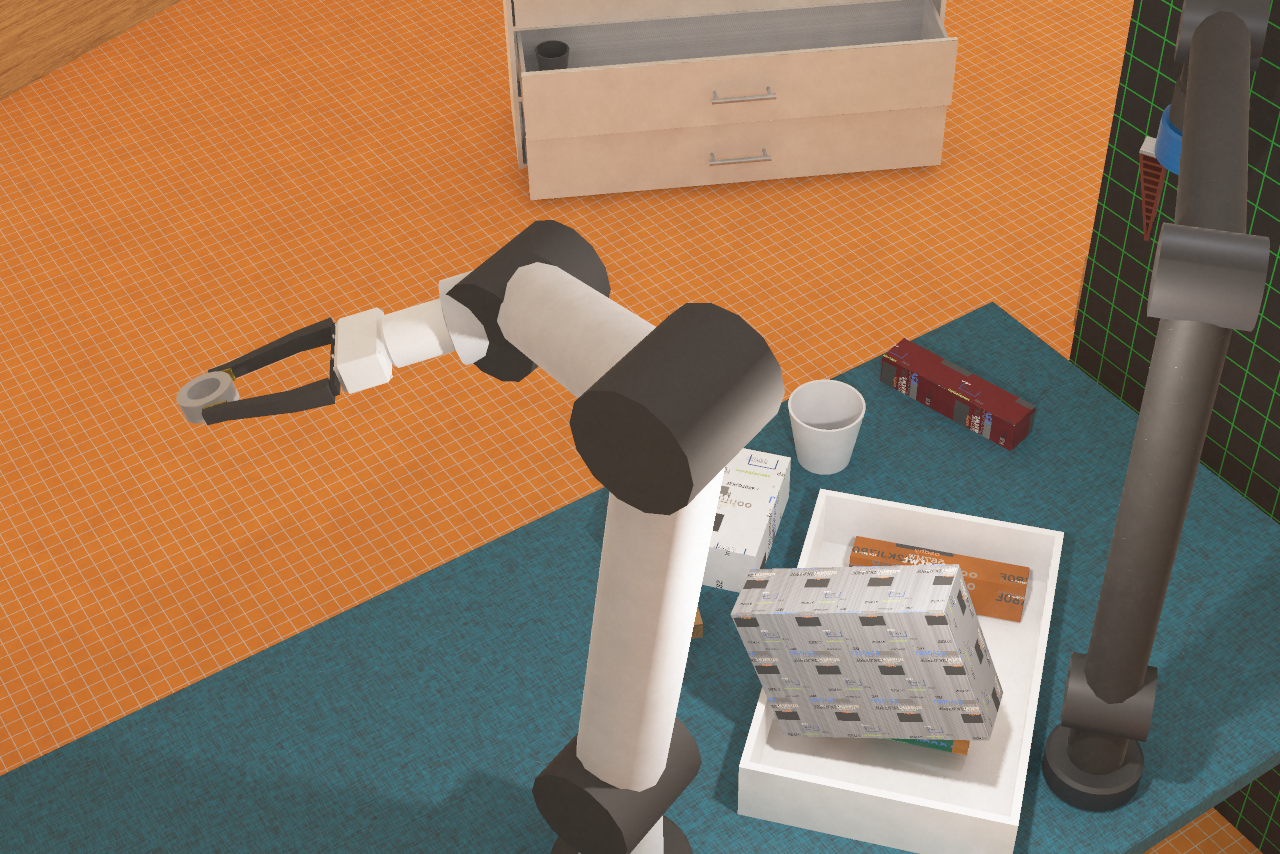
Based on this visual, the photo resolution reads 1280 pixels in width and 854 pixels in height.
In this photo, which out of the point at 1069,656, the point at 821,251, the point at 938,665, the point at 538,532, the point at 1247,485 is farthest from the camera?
the point at 821,251

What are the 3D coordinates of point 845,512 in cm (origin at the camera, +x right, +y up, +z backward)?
(22.2, -9.2, -202.9)

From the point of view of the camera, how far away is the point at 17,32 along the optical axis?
4.085 meters

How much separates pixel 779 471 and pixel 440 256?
5.757ft

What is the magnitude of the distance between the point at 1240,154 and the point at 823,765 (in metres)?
0.705

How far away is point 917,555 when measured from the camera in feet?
6.514

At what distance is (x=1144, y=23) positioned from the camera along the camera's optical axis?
2199mm

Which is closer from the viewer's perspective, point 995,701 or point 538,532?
point 995,701

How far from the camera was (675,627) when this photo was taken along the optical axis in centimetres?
142.6

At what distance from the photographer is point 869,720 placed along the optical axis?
1765 mm

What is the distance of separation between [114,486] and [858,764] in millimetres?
1797

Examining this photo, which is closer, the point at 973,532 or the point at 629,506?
the point at 629,506

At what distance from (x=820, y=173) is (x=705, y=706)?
211.1 cm

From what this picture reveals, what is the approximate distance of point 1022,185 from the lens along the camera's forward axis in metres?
3.821

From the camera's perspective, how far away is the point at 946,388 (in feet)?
7.185

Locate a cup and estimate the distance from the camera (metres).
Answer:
(825, 424), 2.178 metres

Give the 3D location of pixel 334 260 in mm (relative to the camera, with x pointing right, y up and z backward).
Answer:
(-598, 326, -3685)

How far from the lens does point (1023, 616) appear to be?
6.508ft
